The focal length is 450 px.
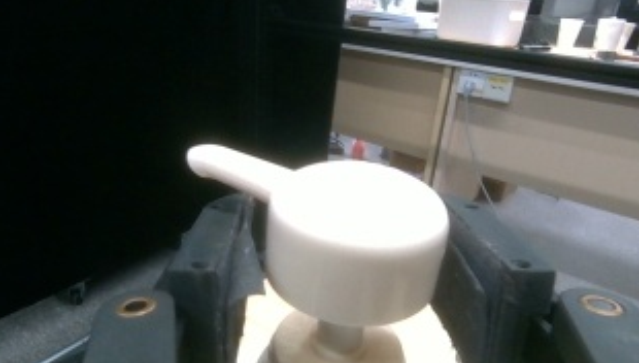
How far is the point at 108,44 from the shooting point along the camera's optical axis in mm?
1038

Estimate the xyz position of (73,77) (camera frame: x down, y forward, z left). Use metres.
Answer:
(-0.237, 0.997, 0.559)

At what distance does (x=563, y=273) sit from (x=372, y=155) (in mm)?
1155

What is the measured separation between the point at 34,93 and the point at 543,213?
2011 millimetres

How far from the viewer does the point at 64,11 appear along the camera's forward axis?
0.940 m

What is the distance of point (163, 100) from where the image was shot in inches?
47.70

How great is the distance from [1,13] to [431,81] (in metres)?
1.253

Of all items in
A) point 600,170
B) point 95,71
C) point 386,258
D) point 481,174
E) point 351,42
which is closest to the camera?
point 386,258

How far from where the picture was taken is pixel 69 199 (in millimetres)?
1088

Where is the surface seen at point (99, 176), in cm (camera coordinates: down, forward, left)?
(-1.3, 113.6, 57.0)

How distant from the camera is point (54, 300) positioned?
4.113 feet

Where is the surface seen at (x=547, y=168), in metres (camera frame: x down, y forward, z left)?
(-0.041, 1.447, -0.718)

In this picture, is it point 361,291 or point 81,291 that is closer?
point 361,291

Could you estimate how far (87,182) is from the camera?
111.4cm

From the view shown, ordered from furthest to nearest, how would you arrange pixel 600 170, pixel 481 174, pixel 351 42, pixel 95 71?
pixel 481 174, pixel 600 170, pixel 351 42, pixel 95 71

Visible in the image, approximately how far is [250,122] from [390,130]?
24.22 inches

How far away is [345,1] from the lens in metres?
1.179

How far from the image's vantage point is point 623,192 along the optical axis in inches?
52.63

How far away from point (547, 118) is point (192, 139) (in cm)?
108.2

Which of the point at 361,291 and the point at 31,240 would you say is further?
the point at 31,240

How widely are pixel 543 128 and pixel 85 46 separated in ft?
4.275

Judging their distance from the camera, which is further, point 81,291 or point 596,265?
point 596,265

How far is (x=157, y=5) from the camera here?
1.101 metres
